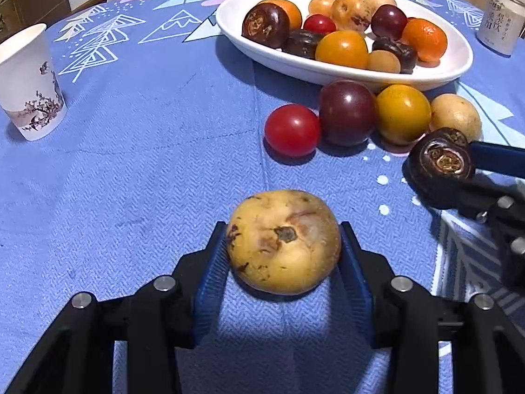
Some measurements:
Ranking the objects by how close they appear to the image's bottom edge, closest first, does the blemished yellow fruit at <282, 239> rank above the red tomato at <292, 126>?
a. no b. yes

b.

Raising the minimum range of a depth filter until one of the blemished yellow fruit at <282, 239> or the pale round fruit at <450, 109> is dropped, which goes first?
a. the pale round fruit b. the blemished yellow fruit

b.

Which way, left or right in the camera's view, would the dark brown fruit at <267, 21> move if kicked on the side turned away from the pale round fruit at <450, 109>?
a. right b. left

a.

In a left-right flipped copy of this picture, which side would the red tomato at <292, 126> be on relative to the pale round fruit at <450, 109>, left or right?
a. right b. left

a.

With a dark bar growing down from the image's top, would the dark brown fruit at <267, 21> stay uncovered longer than the red tomato at <292, 126>?
a. yes b. no

b.

Moving straight at a fixed speed, which of the pale round fruit at <450, 109> or the blemished yellow fruit at <282, 239> would take the camera fewer seconds to touch?
a. the pale round fruit b. the blemished yellow fruit

b.

